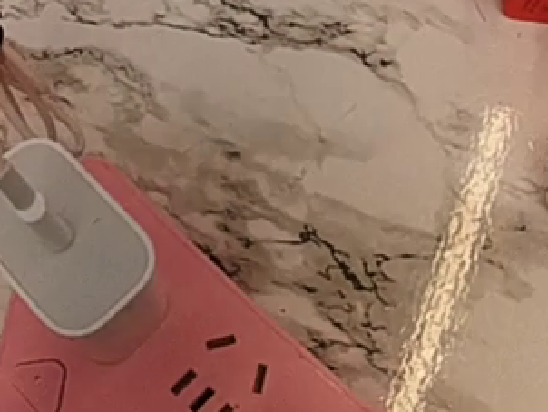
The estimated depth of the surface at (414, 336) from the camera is 18.6cm.
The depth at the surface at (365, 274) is 19.1cm.
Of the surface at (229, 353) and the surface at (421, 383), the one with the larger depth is the surface at (421, 383).
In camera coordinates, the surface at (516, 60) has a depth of 20.7cm.
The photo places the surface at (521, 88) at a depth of 20.4cm.
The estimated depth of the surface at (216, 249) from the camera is 19.4cm.
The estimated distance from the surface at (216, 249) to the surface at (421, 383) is 7.7cm.
